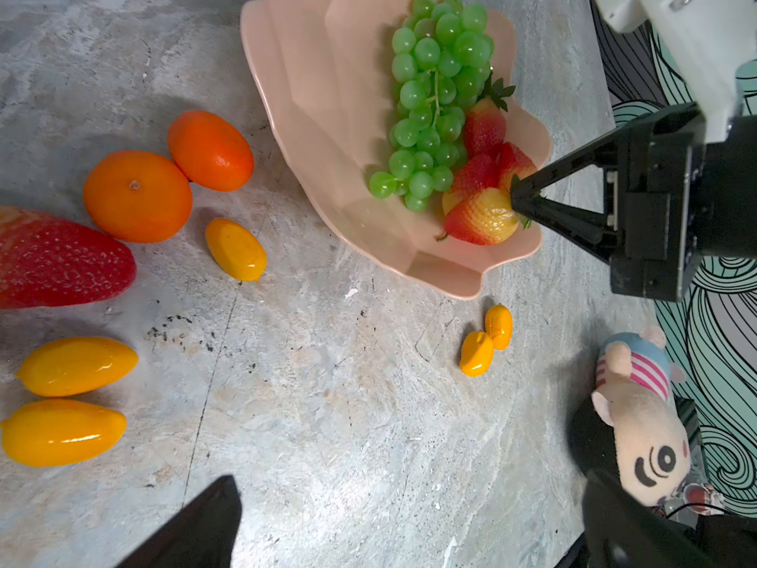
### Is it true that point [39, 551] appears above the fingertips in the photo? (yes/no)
no

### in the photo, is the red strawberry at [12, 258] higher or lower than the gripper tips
higher

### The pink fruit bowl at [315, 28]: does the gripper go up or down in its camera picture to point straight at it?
up

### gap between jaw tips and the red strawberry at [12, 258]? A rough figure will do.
175 mm

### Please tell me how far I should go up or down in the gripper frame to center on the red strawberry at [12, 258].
33 mm up

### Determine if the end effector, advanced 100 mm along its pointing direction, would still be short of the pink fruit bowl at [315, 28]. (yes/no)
yes

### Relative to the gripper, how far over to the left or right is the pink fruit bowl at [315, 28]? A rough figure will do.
61 mm left

